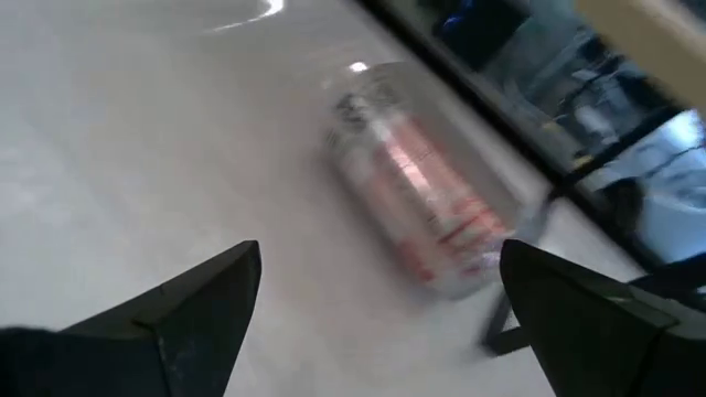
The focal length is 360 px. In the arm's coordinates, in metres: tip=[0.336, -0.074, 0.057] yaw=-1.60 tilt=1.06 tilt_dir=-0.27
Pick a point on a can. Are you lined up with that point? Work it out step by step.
Can: at (445, 231)
Spot straight below the gripper: (314, 324)
Offset right in the image ≈ 0.048 m
Offset up in the image ≈ 0.038 m
Image right, in the arm's axes = (cos(yaw), sin(yaw)) = (cos(-1.60), sin(-1.60)) = (-0.029, -1.000)
Image up, in the arm's axes = (-sin(yaw), cos(yaw)) = (1.000, -0.029)
Move = offset right × image right + offset up × image up = 0.048 × (-0.029, -1.000) + 0.038 × (1.000, -0.029) = (0.037, -0.049) m
Goal = tip + move = (0.336, -0.074) + (0.037, -0.049) = (0.373, -0.123) m
Distance to move = √(0.037² + (-0.049)²) = 0.061 m
Lined up (within 0.02 m)? 0.061 ≥ 0.02, so no
